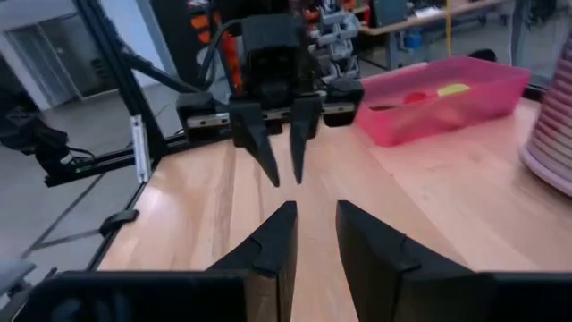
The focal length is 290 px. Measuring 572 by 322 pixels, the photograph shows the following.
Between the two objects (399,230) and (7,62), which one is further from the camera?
(7,62)

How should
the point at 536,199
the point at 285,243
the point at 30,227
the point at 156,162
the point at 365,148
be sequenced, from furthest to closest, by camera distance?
the point at 30,227 > the point at 156,162 > the point at 365,148 > the point at 536,199 > the point at 285,243

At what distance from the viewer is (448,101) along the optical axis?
442 millimetres

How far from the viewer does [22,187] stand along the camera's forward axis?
303.1 cm

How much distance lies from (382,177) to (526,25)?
10.422ft

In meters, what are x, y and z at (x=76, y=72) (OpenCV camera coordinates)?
(-3.359, -1.427, 4.537)

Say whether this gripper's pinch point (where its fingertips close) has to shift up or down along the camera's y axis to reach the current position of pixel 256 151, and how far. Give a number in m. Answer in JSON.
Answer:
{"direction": "up", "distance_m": 0.028}

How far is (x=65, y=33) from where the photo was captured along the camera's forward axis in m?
4.338

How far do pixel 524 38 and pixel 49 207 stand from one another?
4.506 m

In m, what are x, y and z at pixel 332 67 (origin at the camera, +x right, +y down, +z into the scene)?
(0.334, -0.706, 2.158)

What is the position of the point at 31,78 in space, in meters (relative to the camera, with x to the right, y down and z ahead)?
(-3.924, -1.280, 4.376)

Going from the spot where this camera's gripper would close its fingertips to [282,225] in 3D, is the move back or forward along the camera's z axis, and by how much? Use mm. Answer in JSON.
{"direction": "back", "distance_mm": 29}

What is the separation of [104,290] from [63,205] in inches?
123.78

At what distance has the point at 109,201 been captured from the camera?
236.6 cm

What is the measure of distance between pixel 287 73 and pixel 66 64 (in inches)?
221.58

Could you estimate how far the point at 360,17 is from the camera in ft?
6.986

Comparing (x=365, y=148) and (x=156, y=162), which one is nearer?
(x=365, y=148)

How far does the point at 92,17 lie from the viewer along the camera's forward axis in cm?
51.8

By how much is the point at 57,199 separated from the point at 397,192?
125.96 inches

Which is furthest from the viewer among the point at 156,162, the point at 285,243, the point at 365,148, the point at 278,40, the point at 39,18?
the point at 39,18

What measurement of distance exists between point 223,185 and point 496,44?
12.148ft

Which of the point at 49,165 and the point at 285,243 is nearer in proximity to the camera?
the point at 285,243

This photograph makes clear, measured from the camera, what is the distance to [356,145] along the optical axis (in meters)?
0.492

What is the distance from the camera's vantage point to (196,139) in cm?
29.8

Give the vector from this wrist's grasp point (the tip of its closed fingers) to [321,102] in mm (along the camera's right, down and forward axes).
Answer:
(22, -76, 169)

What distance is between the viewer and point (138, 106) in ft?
1.954

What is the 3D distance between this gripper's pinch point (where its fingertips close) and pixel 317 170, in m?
0.346
